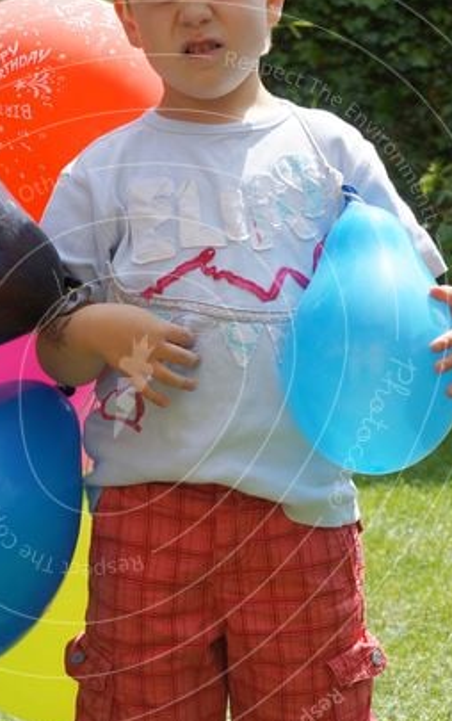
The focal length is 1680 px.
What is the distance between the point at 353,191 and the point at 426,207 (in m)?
5.00

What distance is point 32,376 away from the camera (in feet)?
7.54

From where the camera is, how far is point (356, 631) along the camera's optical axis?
2212mm

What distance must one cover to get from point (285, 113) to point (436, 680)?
1716 mm

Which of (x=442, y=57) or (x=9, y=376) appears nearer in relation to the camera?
(x=9, y=376)

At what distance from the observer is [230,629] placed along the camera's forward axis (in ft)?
7.14

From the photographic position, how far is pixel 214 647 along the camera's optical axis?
222 centimetres

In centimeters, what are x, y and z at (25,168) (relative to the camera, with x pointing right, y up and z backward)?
(-29, 28, -246)

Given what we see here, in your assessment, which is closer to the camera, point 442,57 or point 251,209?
point 251,209

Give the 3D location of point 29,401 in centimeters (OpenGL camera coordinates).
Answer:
(-26, -5, -218)

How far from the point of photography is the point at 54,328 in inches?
84.0

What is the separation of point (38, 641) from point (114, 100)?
80 cm

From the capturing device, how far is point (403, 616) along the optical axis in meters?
3.98

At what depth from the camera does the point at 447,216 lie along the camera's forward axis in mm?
6949

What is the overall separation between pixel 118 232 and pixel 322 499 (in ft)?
1.43

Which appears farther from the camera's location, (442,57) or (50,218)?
(442,57)

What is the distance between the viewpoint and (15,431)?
84.3 inches

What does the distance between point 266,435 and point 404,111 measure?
640 cm

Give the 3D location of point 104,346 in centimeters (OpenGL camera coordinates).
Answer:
(-15, 2, -207)

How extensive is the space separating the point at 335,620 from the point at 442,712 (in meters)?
1.31

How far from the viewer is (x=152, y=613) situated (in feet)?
7.06
